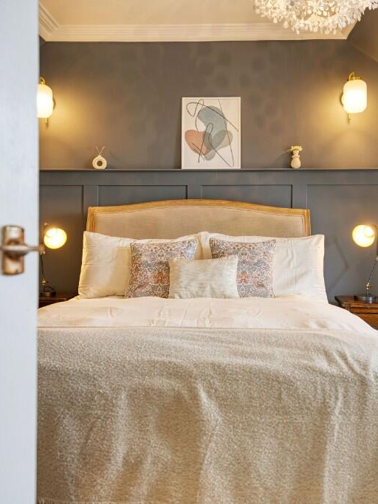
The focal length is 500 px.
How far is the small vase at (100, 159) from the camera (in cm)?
372.0
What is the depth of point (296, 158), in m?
3.625
